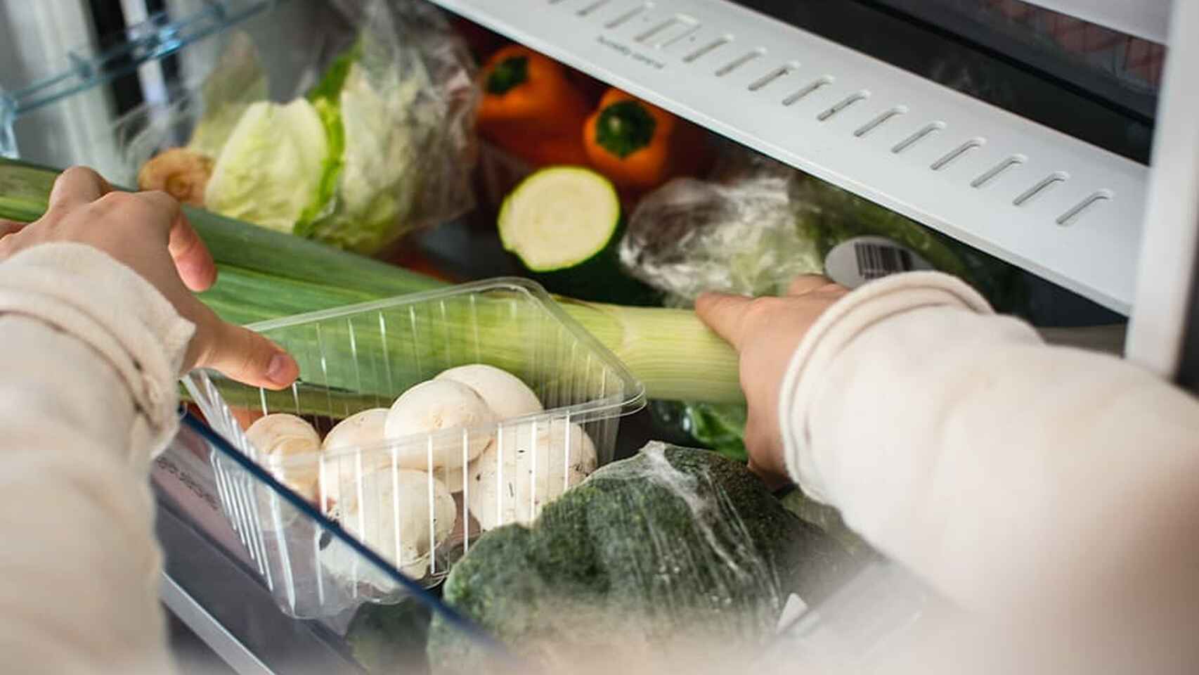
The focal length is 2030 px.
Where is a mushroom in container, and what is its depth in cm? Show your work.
Location: (436, 420)
Endpoints: (384, 433), (495, 418)
Span in pixels = √((495 - 384)² + (433 - 418)²) = 112 px
Real span ≈ 4.6 cm
Distance from the camera = focal length × real span / span in pixels = 2030 × 4.6 / 112 = 83.4 cm
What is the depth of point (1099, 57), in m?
0.87
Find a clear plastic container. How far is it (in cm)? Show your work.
Location: (419, 462)
Endpoints: (228, 516), (606, 350)
Span in pixels = √((606 - 228)² + (516 - 350)²) = 413 px
Real span ≈ 17.1 cm
Distance from the camera = focal length × real span / span in pixels = 2030 × 17.1 / 413 = 84.1 cm
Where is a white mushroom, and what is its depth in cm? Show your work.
Location: (390, 529)
Endpoints: (334, 574), (443, 484)
Span in pixels = √((443 - 334)² + (574 - 484)²) = 141 px
Real span ≈ 5.7 cm
Distance from the camera = focal length × real span / span in pixels = 2030 × 5.7 / 141 = 82.1 cm
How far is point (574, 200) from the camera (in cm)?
105.0
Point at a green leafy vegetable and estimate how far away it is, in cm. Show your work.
Location: (270, 164)
Endpoints: (235, 217), (310, 103)
Span in pixels = √((310 - 235)² + (217 - 103)²) = 136 px
Real span ≈ 7.3 cm
Distance from the camera = focal length × real span / span in pixels = 2030 × 7.3 / 136 = 109.0 cm
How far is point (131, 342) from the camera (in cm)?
71.7
